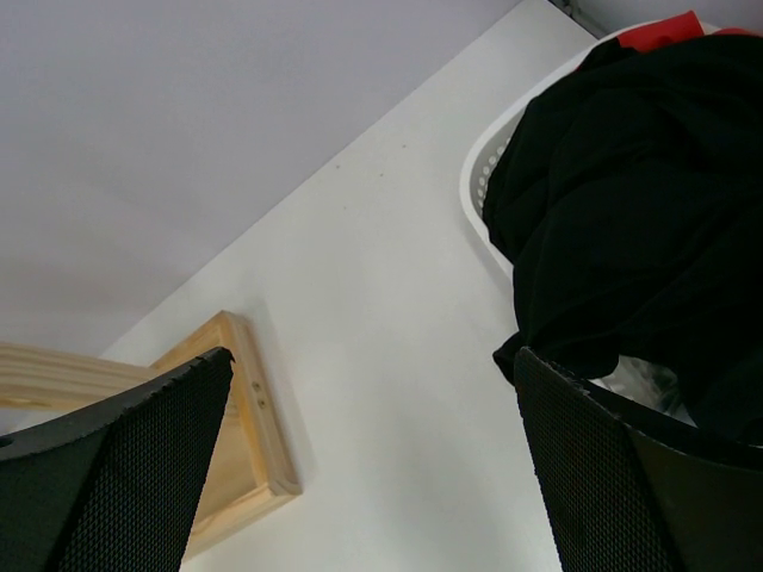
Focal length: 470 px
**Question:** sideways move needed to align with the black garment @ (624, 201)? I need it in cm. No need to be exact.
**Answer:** Something like 15 centimetres right.

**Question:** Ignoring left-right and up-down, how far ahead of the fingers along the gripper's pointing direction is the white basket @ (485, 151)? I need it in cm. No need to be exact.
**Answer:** The white basket @ (485, 151): 30 centimetres.

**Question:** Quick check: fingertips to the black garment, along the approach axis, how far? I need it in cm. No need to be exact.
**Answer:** I'd say 14 centimetres.

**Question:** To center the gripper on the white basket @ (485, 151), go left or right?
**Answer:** Pretty sure it's right.

